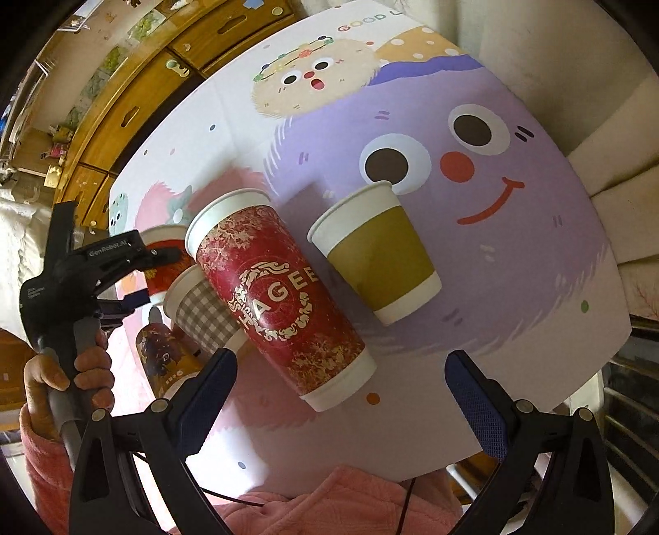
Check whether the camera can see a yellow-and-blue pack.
no

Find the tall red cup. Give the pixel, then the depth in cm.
<280, 296>, 16 centimetres

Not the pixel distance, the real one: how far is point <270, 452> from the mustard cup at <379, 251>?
24 centimetres

